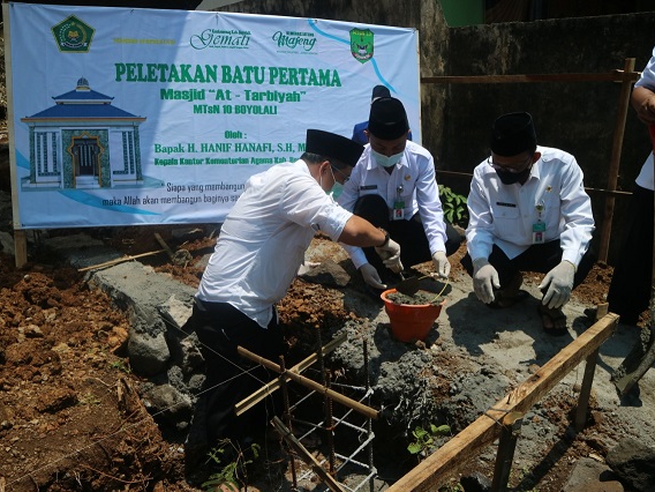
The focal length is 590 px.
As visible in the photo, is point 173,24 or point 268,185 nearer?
point 268,185

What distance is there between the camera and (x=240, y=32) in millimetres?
5136

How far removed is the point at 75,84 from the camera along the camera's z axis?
461 cm

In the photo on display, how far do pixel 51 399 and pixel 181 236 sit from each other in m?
2.04

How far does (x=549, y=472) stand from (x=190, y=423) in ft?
7.21

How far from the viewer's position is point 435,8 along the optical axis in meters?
6.48

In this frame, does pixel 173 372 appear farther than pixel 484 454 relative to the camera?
Yes

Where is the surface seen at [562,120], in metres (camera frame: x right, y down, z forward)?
(2.19, -1.17, 5.58)

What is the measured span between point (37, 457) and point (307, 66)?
3.79 meters

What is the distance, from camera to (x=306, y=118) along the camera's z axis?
5.37m

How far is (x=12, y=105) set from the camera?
14.4 ft

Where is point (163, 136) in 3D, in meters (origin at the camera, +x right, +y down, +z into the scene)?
(-1.35, -0.89, 4.87)

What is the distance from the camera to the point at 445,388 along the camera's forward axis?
3.43 metres

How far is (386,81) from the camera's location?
577 cm

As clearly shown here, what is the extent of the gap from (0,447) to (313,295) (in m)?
2.15

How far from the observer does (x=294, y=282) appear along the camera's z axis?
14.8 ft

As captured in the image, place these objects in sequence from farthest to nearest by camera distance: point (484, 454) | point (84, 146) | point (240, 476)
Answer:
point (84, 146)
point (240, 476)
point (484, 454)

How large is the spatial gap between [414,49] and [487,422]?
4.50 m

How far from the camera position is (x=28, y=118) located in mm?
4458

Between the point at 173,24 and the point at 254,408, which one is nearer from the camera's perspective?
the point at 254,408

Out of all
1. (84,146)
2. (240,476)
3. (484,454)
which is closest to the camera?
(484,454)

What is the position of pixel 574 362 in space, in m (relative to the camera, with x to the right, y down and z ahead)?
(1.13, 0.53, 2.73)

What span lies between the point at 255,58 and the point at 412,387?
318 cm
